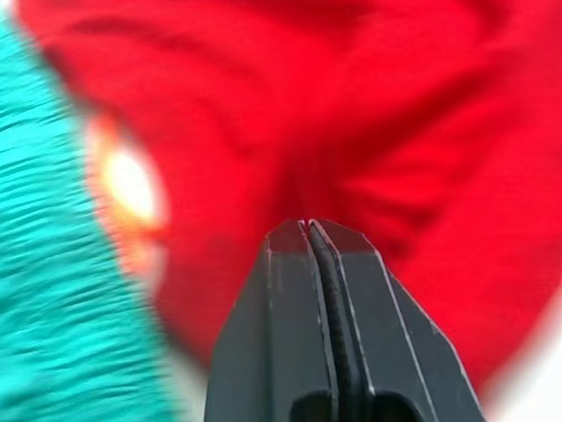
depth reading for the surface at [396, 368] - 60 mm
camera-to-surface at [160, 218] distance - 128 mm
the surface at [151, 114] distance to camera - 150 mm
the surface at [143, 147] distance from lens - 143 mm
